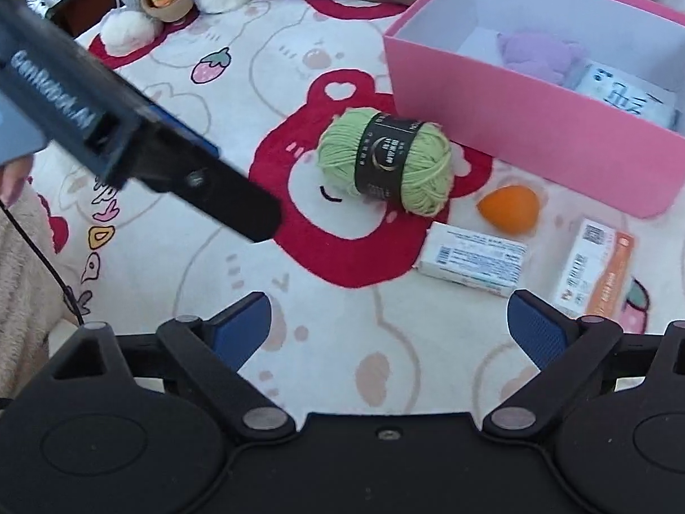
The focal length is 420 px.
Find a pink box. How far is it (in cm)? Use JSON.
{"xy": [450, 77], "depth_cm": 34.1}
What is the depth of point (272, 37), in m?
0.574
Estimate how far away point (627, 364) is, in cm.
7.5
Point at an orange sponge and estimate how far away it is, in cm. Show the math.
Pixel: (512, 207)
Endpoints: (495, 190), (532, 228)
Size in pixels = √((532 - 495)² + (228 - 190)²) = 53 px
Real size ≈ 4.5 cm
Distance from the camera = focal length · real size / size in pixels = 420 · 4.5 / 53 = 35.7 cm
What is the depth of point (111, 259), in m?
0.359
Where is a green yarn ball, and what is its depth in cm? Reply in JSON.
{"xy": [428, 176], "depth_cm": 32.6}
